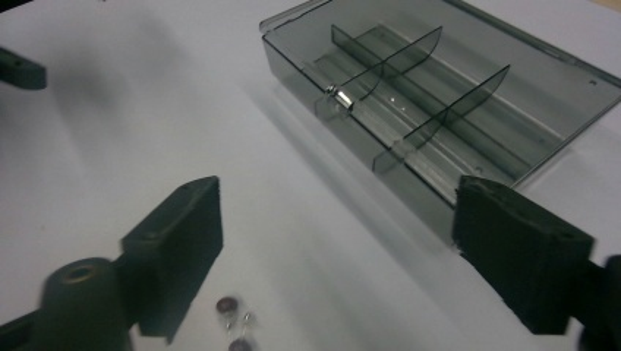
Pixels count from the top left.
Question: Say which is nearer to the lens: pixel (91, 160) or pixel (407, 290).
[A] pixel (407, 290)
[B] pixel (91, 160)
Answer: A

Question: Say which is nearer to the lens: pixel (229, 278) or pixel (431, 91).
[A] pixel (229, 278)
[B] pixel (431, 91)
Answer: A

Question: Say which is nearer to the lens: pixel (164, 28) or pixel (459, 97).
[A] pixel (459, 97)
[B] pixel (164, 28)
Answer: A

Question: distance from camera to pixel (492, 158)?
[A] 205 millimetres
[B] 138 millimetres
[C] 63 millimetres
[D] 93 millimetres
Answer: A

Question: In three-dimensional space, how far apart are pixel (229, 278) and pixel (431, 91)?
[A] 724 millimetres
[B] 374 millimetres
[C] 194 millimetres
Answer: C

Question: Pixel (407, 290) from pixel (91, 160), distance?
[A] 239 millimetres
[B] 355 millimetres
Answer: A

